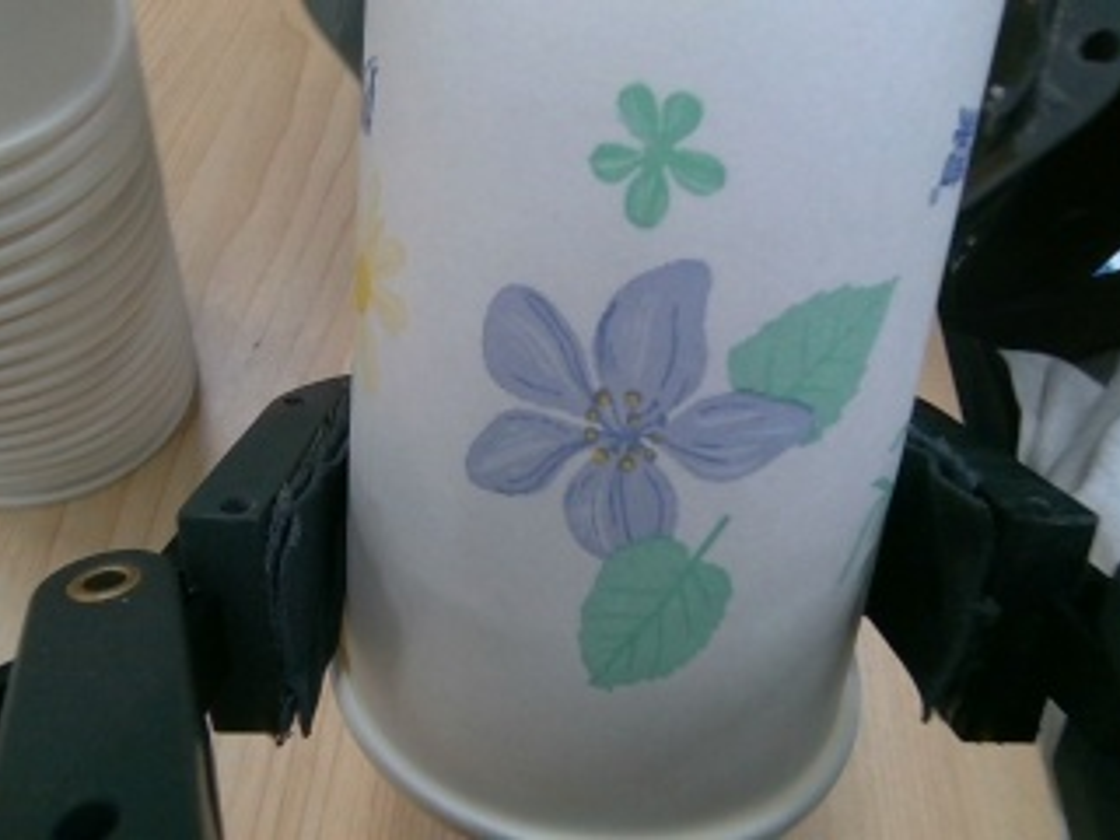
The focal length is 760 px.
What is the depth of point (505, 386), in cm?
6.5
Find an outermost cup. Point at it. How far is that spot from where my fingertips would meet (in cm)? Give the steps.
Where the fingertips would meet: pixel (583, 463), depth ~ 11.2 cm
Outermost cup: pixel (659, 169), depth ~ 5.7 cm
Ahead = object depth - fingertip depth = 5.7 - 11.2 = -5.5 cm
Right of the fingertips ~ 0.1 cm
Down from the fingertips ~ -2.5 cm
Distance = sqrt(ahead**2 + right**2 + down**2) = sqrt((-5.5)**2 + 0.1**2 + (-2.5)**2) = 6.0 cm
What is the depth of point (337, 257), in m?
0.227
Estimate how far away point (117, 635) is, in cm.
6.0
